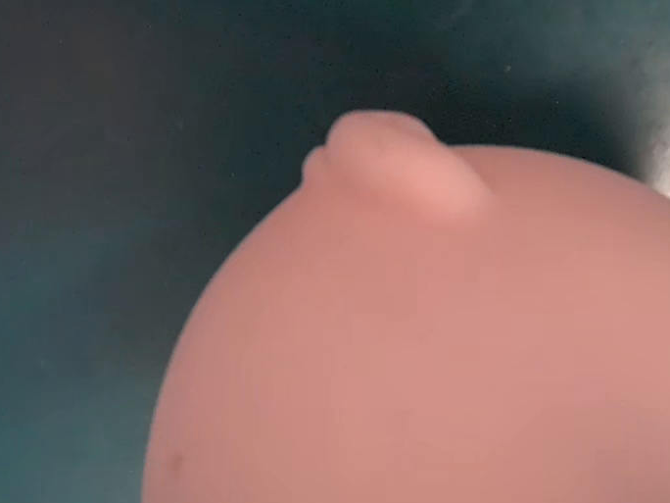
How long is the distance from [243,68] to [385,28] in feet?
0.097

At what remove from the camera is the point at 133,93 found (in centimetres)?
14.3

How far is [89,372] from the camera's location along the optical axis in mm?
173

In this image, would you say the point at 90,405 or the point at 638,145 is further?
the point at 90,405

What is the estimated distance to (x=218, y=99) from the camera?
0.141 meters

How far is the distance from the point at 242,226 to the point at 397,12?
5.5cm

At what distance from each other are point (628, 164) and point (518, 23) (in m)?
0.039

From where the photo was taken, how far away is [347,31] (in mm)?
132

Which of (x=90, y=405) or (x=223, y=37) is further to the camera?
(x=90, y=405)

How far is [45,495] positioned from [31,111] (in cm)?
9.5

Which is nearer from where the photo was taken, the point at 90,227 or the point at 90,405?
the point at 90,227

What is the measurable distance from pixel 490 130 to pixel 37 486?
0.141 meters

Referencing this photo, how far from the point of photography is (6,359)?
173 mm

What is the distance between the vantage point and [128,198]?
0.153 meters

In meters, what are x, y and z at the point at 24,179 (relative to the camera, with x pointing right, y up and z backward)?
(-0.062, 0.015, -0.153)

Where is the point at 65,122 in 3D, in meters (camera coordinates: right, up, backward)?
(-0.053, 0.025, -0.147)

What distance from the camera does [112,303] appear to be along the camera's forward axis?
0.164 meters

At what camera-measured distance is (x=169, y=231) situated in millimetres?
155

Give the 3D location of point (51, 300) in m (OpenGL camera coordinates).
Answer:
(-0.061, -0.009, -0.165)

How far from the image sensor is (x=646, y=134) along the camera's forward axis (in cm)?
13.3

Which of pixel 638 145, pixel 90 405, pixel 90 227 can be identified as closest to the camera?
pixel 638 145

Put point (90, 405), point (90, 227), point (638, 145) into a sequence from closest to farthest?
point (638, 145), point (90, 227), point (90, 405)

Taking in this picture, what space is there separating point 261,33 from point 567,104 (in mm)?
65
